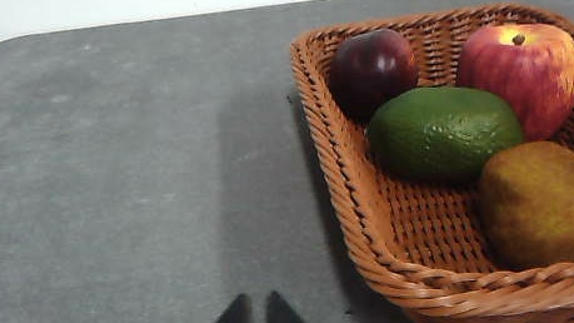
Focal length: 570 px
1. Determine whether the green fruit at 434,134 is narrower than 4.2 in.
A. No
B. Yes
B
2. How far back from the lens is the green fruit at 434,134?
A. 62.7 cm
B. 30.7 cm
B
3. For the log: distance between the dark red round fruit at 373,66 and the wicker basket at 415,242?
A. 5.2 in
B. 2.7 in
A
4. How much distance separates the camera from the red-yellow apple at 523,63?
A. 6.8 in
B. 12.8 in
B
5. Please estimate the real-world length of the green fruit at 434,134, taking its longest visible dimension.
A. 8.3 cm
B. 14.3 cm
A
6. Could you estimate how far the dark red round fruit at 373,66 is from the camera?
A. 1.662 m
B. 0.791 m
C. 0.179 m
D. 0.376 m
D
